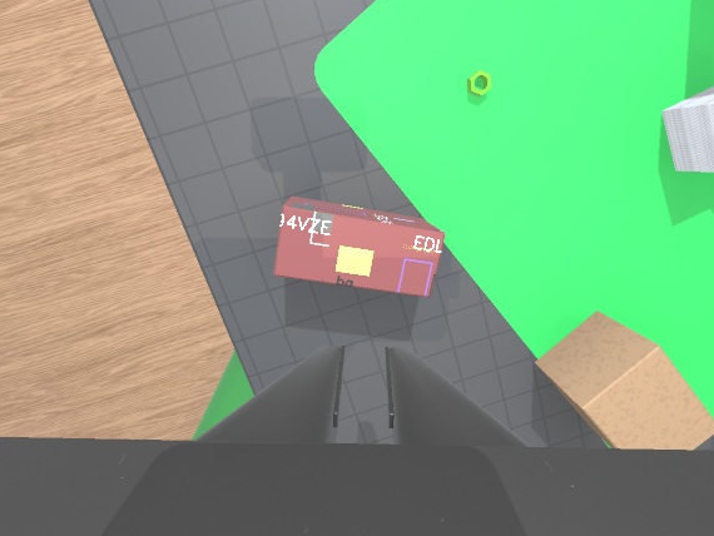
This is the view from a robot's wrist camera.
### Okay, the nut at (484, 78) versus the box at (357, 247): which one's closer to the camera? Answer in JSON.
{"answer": "box"}

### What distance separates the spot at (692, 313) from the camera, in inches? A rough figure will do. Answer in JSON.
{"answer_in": 9}

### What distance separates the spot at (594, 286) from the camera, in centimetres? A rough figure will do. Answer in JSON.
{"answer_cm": 22}

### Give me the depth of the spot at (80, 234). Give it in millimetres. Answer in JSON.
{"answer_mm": 837}

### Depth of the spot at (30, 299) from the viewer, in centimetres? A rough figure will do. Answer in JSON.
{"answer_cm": 87}

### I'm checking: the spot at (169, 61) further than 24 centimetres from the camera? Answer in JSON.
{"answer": false}

